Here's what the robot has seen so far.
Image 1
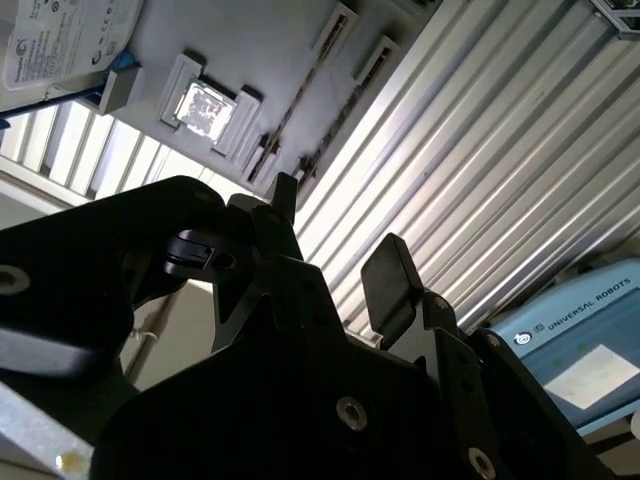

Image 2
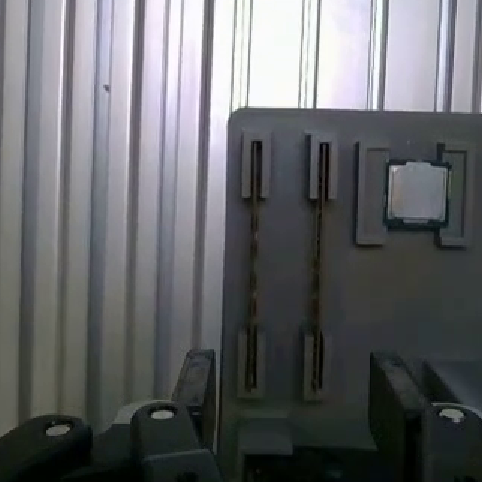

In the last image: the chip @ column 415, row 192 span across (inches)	1.3
